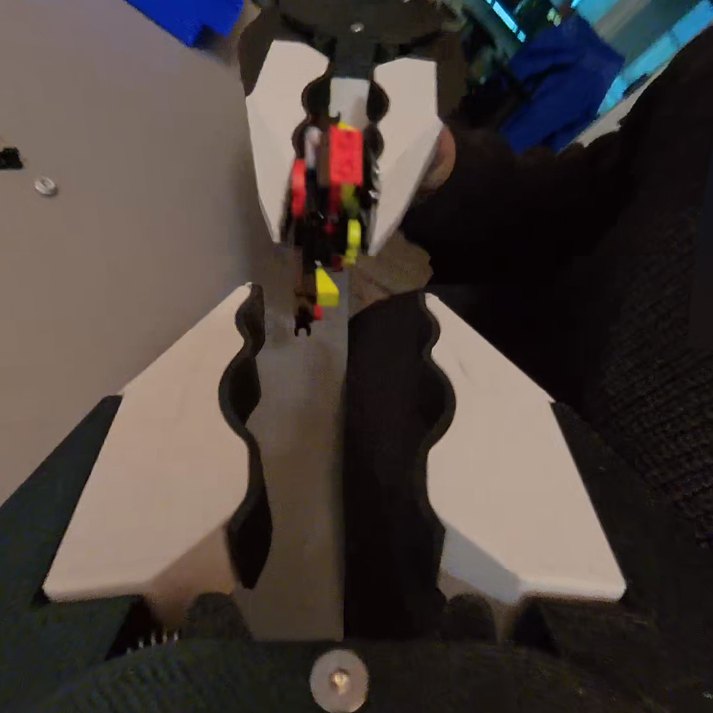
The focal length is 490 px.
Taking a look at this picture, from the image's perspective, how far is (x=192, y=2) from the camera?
360mm

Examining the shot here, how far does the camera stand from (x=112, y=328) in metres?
0.20

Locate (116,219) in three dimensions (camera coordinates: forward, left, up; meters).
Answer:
(0.239, 0.119, 0.068)

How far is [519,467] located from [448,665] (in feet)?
0.12

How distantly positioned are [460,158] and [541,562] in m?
0.32

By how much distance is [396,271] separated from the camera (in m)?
0.40

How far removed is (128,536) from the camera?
0.224 ft

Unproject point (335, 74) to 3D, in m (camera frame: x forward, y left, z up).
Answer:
(0.220, 0.010, 0.129)

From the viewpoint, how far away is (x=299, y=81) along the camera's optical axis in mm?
186

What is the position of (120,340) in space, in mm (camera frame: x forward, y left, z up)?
(205, 99, 7)

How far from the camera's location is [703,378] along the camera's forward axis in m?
0.17

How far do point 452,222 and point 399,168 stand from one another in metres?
0.20

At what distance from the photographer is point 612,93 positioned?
3949 millimetres

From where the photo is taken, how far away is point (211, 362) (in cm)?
10.2

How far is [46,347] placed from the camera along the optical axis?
0.18 meters
